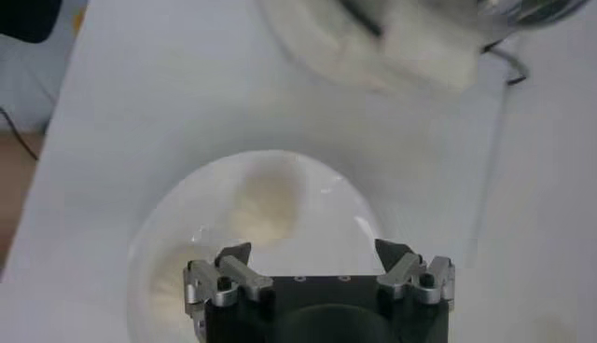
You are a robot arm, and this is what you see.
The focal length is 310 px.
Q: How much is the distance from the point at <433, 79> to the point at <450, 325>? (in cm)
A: 41.4
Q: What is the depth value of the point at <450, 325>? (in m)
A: 0.476
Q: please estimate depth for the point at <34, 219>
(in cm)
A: 30.6
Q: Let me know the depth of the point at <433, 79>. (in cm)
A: 23.0
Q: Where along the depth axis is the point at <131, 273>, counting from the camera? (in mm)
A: 319
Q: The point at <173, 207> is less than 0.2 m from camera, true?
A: no
